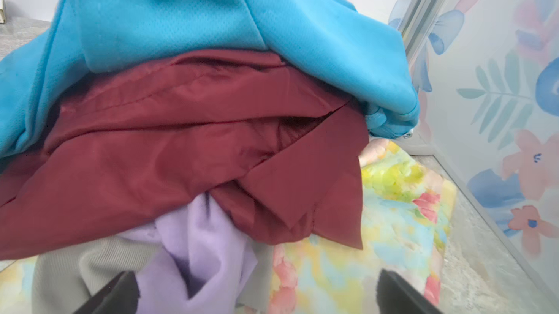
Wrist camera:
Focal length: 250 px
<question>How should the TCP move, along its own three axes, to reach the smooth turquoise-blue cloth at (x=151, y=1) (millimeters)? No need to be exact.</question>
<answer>Left 41 mm, then up 88 mm, then forward 56 mm.</answer>
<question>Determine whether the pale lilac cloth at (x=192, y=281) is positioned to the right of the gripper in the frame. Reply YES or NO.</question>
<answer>NO.</answer>
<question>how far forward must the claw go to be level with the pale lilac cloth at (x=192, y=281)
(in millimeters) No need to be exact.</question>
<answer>Around 9 mm.</answer>
